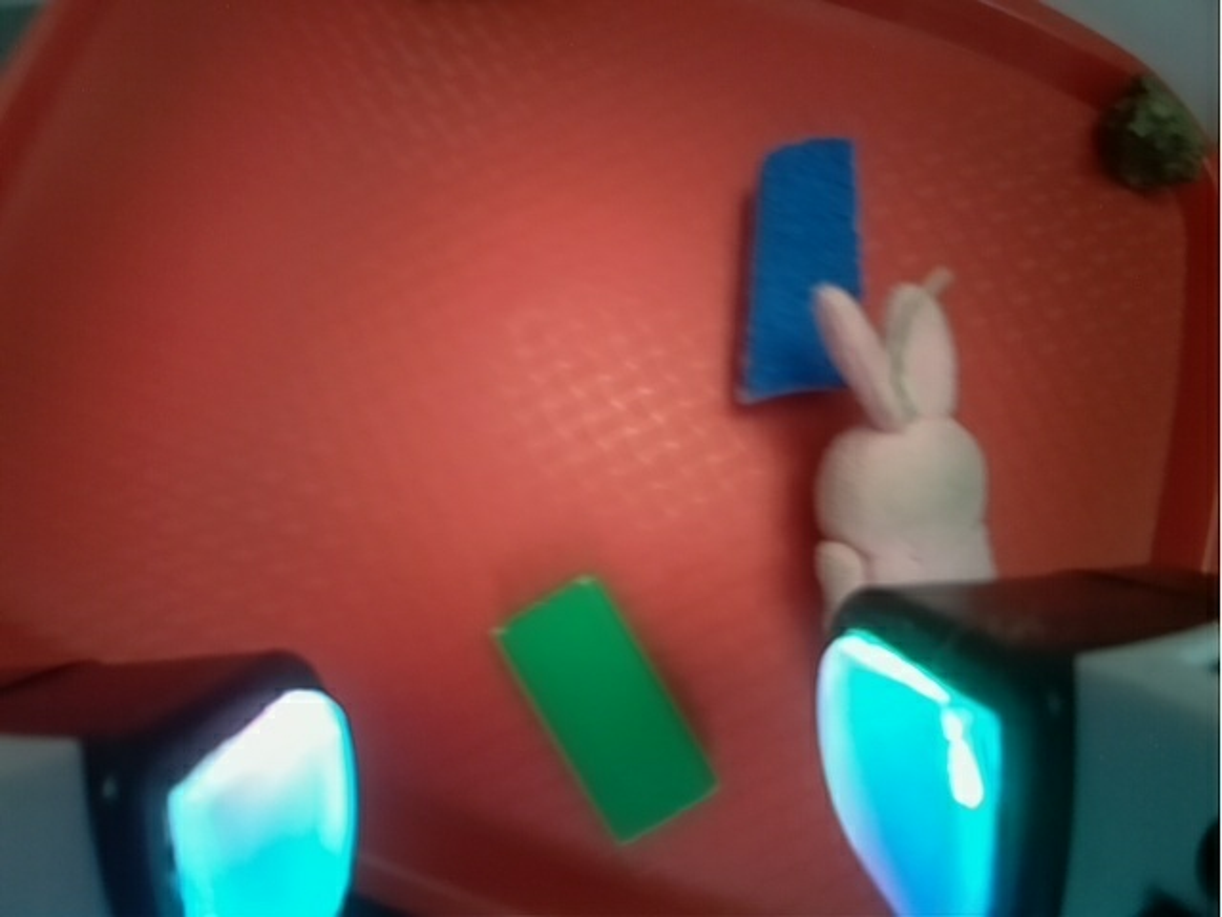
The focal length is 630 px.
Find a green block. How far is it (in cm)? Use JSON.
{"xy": [625, 740], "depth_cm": 15.5}
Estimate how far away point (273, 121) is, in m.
0.19
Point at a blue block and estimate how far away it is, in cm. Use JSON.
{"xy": [808, 182], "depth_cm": 17.1}
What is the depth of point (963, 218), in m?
0.18
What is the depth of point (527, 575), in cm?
17.2
